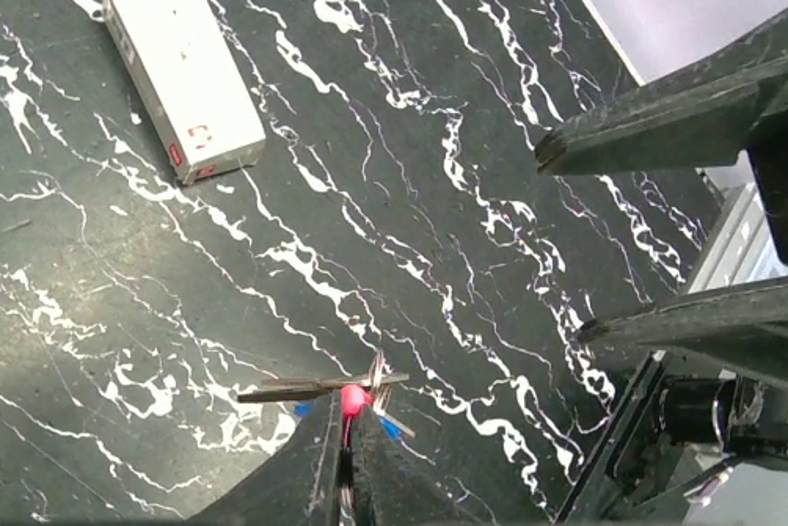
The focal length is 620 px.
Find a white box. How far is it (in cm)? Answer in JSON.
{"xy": [160, 19], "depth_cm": 35.4}
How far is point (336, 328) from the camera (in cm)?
43.3
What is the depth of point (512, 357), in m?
0.506
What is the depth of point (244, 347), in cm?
40.0
